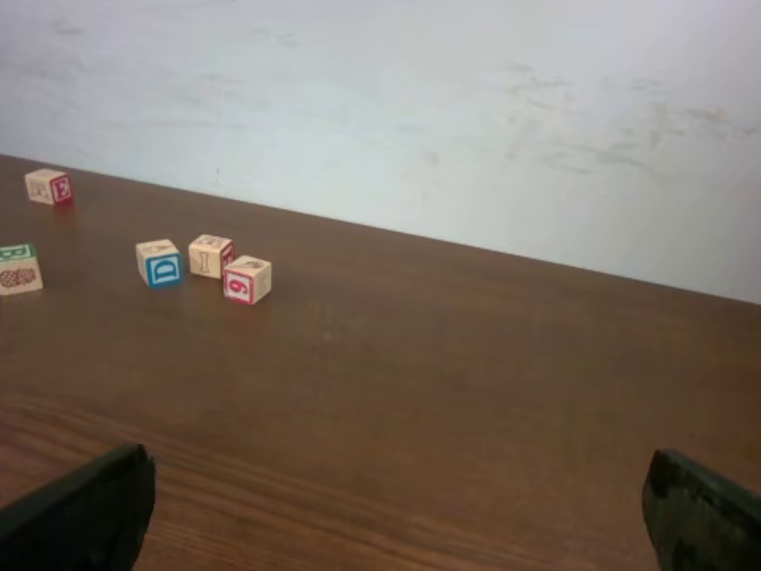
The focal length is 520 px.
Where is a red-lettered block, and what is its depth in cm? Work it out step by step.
Location: (248, 272)
Endpoints: (222, 279), (271, 279)
Apparent size = 271 - 222 = 49 px
Physical size: about 4.3 cm
Depth = focal length * physical size / apparent size = 520 * 4.3 / 49 = 45.6 cm
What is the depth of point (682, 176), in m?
0.555
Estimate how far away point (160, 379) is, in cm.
35.9
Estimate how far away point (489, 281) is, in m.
0.561
